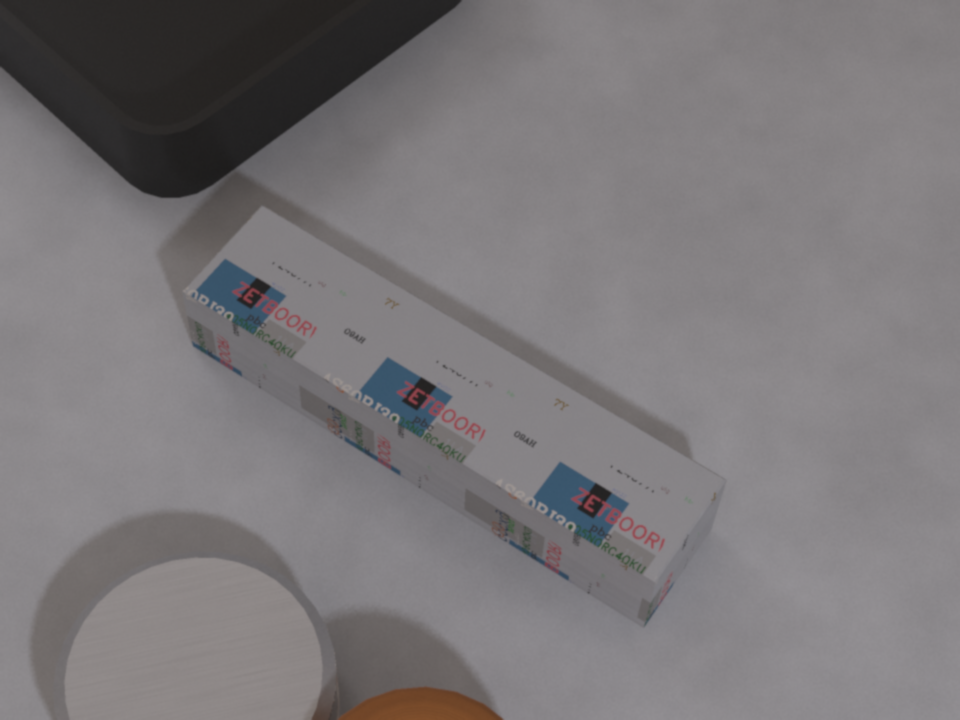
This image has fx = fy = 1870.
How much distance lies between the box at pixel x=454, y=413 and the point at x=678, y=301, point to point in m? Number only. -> 0.113
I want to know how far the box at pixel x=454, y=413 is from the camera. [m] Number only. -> 0.608
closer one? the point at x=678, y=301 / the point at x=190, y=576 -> point at x=190, y=576
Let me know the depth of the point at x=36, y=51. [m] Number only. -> 0.683
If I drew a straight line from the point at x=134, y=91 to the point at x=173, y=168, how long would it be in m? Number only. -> 0.054
